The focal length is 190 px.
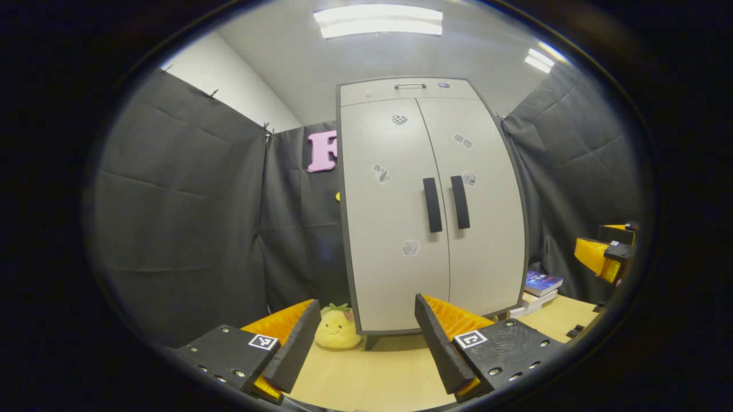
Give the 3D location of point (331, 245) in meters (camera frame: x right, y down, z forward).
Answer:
(-0.221, 0.271, 1.173)

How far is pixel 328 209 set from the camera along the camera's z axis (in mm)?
1207

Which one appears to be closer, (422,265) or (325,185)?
(422,265)

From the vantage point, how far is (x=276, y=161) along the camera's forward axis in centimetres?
126.1

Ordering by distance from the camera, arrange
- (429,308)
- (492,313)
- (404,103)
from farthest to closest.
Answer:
(404,103) > (492,313) > (429,308)

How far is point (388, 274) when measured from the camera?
1.620 feet

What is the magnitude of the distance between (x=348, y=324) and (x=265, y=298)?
78.7 centimetres

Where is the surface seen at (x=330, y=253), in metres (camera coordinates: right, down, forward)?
(-0.229, 0.328, 1.167)

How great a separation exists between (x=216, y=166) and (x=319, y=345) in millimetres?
1235

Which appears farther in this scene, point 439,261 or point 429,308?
point 439,261

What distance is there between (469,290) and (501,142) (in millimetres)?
539

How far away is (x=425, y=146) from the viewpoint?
0.518 m

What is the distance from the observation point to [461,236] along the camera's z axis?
44.7 centimetres

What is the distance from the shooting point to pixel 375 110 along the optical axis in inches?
22.41

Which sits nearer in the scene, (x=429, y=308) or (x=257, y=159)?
(x=429, y=308)

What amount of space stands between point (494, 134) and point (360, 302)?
2.484 ft

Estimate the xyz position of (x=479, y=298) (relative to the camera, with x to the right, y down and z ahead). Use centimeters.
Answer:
(33.5, 29.6, 40.1)

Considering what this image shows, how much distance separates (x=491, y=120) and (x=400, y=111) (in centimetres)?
33.2

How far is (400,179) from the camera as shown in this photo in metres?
0.521

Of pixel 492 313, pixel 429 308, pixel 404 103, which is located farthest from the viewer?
pixel 404 103

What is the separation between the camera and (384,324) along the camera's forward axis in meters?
0.472

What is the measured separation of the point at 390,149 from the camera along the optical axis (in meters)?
0.538

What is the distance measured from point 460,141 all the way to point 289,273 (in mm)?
1316
